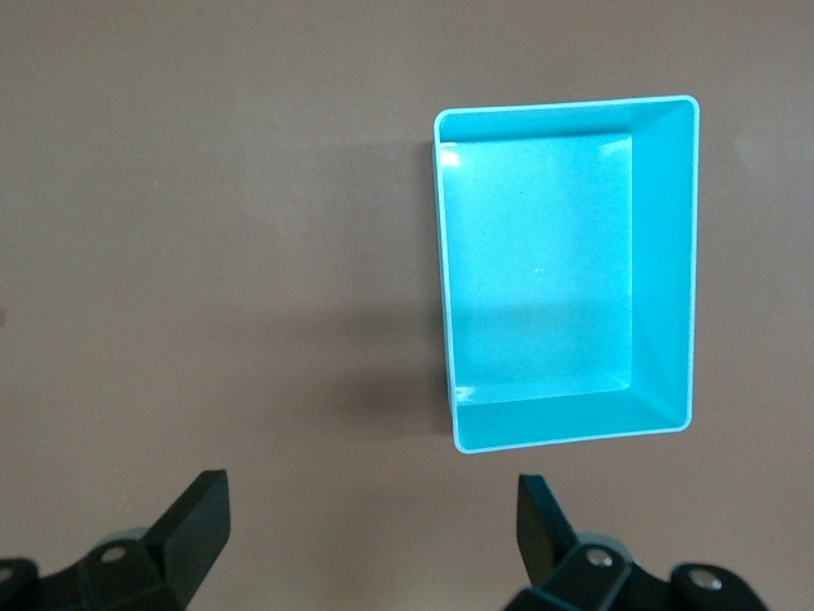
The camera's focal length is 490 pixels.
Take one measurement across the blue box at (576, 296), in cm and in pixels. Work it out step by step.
True span ≈ 32.0 cm
Opposite edges: (564, 104), (585, 439)
Span in pixels = √((585 - 564)² + (439 - 104)²) = 336 px
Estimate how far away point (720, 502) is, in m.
0.618
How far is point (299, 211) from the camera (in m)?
0.533
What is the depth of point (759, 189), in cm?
56.3
